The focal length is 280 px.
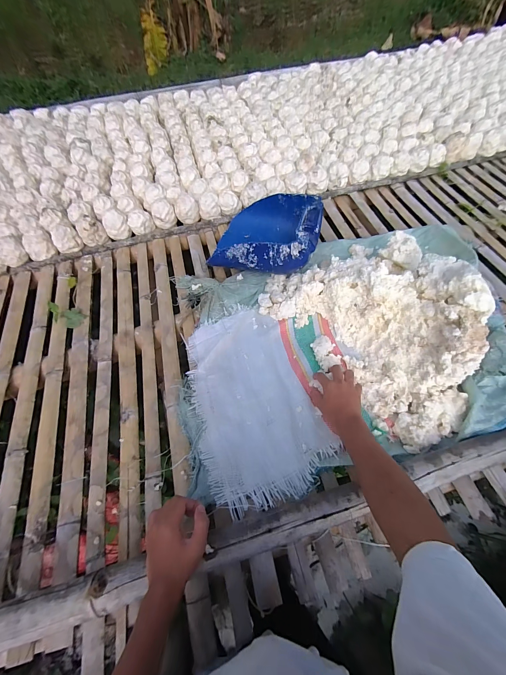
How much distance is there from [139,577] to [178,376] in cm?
39.2

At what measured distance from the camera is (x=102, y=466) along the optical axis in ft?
2.000

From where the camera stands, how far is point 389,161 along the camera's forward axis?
41.19 inches

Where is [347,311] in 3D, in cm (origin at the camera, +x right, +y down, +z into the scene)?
(24.9, -6.8, 72.4)

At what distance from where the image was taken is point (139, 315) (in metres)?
0.832

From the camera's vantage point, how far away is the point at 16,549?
1.776 feet

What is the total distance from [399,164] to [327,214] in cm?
36.5

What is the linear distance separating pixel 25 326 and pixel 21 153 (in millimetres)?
813

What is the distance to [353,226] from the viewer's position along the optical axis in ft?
3.240

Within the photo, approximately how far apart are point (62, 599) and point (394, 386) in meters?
0.722

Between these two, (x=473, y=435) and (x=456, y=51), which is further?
(x=456, y=51)

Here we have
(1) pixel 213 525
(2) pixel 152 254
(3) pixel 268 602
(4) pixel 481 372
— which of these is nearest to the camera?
(3) pixel 268 602

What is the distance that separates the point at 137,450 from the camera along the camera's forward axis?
2.076 ft

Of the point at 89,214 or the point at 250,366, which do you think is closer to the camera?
the point at 250,366

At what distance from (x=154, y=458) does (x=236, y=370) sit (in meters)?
0.268

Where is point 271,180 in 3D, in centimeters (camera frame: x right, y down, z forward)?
(6.6, -56.8, 99.9)

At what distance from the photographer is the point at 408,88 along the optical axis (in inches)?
50.42

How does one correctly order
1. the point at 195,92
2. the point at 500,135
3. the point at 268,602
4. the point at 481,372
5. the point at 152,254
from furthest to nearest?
the point at 195,92, the point at 500,135, the point at 152,254, the point at 481,372, the point at 268,602

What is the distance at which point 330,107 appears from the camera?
124.9 cm

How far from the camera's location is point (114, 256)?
3.122ft

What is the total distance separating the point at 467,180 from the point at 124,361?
1.388 m

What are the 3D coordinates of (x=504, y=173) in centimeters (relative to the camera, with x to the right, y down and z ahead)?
(100.6, -65.6, 110.3)

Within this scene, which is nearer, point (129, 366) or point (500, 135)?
point (129, 366)
